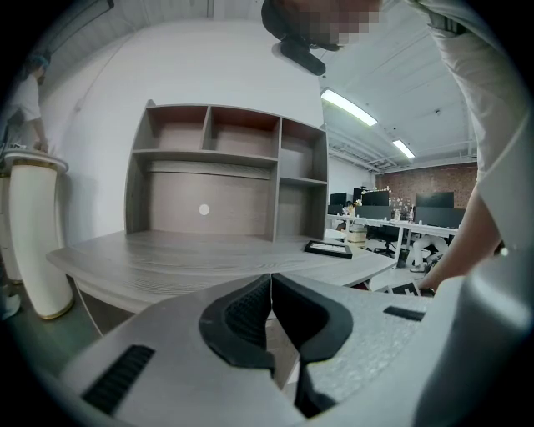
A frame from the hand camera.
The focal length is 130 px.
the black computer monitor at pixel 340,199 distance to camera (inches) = 124.7
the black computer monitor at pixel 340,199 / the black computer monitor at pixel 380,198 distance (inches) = 47.9
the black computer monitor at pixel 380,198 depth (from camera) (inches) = 77.6
